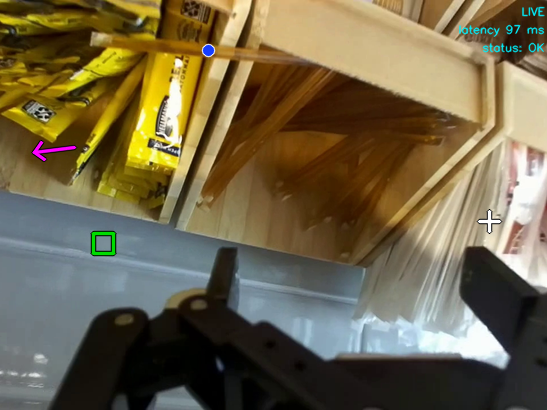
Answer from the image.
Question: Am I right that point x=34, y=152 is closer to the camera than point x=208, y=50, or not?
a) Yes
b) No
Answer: b

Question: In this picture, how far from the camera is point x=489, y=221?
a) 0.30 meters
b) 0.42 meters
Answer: a

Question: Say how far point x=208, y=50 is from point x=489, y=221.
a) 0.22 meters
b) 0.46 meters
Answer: a

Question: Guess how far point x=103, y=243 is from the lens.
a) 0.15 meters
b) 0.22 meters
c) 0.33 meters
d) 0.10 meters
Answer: c

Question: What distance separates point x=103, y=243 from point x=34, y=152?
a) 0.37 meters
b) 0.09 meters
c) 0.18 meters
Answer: b

